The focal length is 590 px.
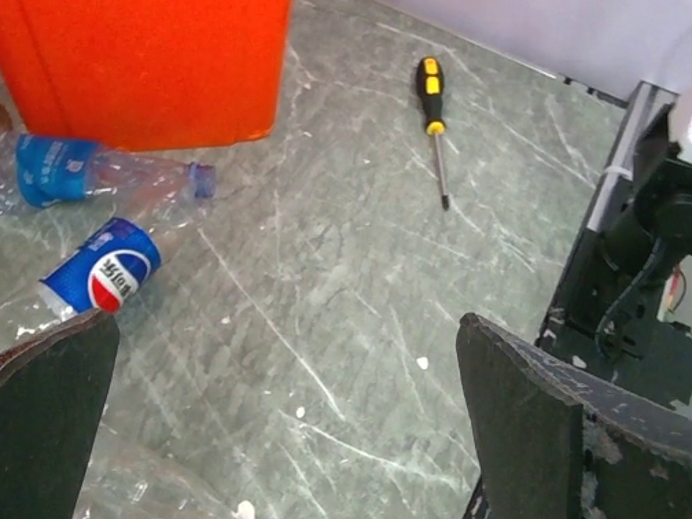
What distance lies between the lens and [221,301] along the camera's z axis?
0.478 meters

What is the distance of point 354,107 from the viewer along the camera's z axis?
635 millimetres

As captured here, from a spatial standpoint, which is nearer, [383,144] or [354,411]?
[354,411]

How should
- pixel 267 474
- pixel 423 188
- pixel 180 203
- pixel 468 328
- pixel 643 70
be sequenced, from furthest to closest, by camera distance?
pixel 643 70
pixel 423 188
pixel 180 203
pixel 267 474
pixel 468 328

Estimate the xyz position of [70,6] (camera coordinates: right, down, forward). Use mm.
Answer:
(-200, -184, 414)

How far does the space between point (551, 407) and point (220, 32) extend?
44.4 centimetres

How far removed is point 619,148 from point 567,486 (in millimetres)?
647

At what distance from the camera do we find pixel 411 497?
1.364 feet

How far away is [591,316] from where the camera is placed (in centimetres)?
51.5

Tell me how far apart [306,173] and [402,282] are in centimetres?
14.4

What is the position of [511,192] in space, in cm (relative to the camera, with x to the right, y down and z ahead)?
(16.3, -6.6, 59.7)

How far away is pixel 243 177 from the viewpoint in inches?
21.86

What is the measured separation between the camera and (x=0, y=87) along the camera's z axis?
0.573 metres

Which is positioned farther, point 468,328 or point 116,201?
point 116,201

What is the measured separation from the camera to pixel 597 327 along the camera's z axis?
508 mm

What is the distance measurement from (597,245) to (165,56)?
41.6 centimetres

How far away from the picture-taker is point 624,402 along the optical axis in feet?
0.302

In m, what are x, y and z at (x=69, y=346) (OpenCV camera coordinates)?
(-0.056, 0.018, 0.116)

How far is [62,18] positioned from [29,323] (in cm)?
22.4

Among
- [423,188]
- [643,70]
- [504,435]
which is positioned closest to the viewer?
[504,435]

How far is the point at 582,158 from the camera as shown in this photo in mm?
643

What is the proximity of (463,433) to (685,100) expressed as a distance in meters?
0.288

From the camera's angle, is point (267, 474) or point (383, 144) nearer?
point (267, 474)
